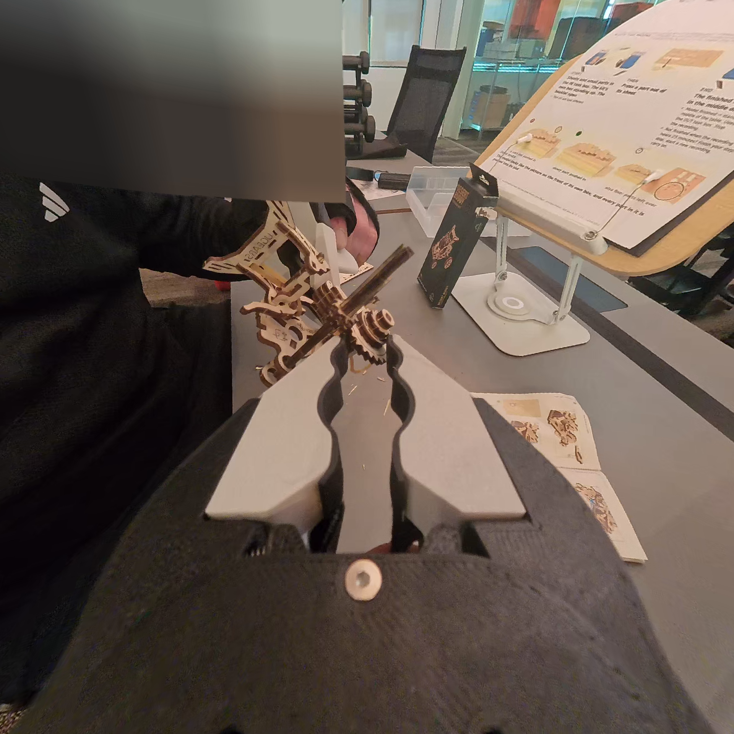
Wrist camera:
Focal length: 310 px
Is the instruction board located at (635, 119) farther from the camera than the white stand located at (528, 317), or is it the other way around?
white stand
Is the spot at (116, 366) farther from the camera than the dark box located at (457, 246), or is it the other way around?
dark box located at (457, 246)
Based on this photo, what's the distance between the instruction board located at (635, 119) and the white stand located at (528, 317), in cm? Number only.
26.5
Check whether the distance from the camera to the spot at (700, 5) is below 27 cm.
no
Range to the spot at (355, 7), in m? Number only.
3.739
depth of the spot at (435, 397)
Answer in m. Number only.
0.095
